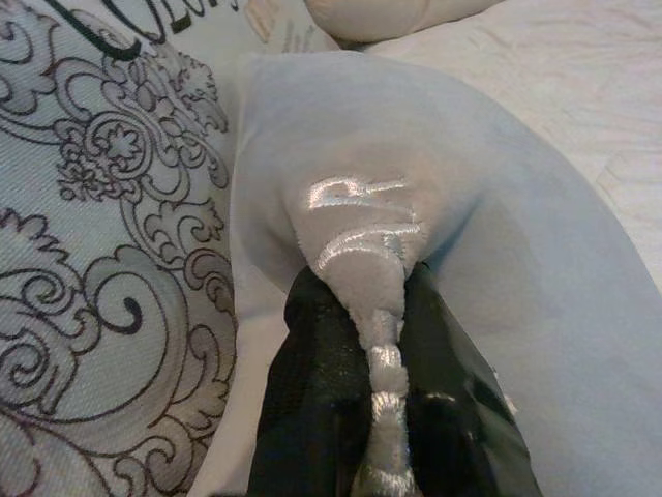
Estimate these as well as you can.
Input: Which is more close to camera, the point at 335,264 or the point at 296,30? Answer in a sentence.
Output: The closer one is the point at 335,264.
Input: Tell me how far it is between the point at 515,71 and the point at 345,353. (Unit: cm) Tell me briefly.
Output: 69.3 centimeters
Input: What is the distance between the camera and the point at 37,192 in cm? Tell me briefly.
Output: Looks like 14.8 centimeters.
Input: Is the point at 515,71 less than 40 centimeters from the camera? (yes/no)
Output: no
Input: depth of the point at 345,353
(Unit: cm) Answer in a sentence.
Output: That's 6.3 centimeters.
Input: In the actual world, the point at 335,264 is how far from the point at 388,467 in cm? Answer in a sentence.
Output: I get 3.1 centimeters.
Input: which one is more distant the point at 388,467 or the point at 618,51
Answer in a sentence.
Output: The more distant is the point at 618,51.
